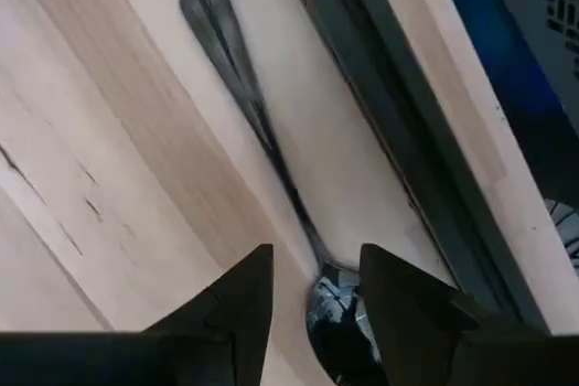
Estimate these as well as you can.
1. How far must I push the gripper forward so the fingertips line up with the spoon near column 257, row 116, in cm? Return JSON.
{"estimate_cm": 4.1}
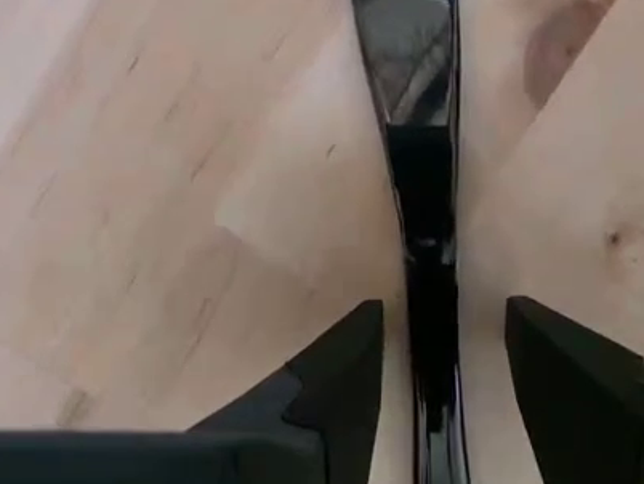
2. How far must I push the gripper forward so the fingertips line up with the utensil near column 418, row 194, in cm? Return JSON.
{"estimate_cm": 0.6}
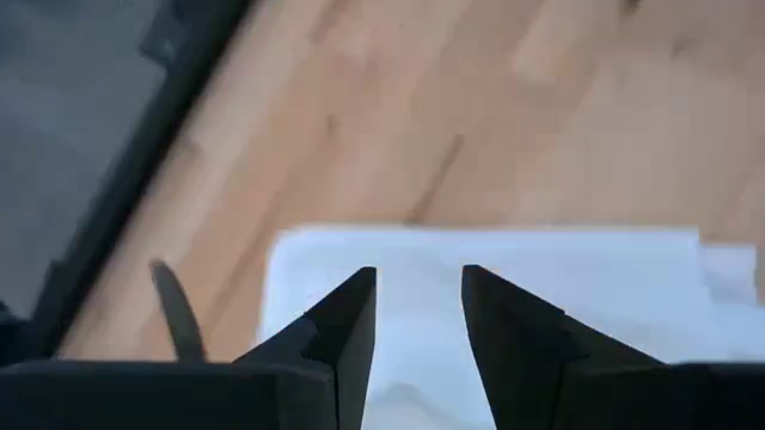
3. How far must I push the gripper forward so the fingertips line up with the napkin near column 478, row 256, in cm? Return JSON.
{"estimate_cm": 9.7}
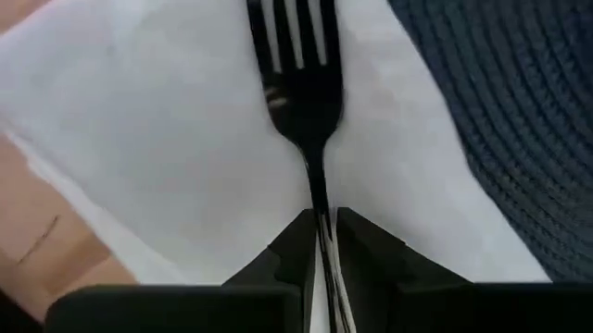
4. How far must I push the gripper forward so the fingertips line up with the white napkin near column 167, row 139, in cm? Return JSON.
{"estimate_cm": 0.6}
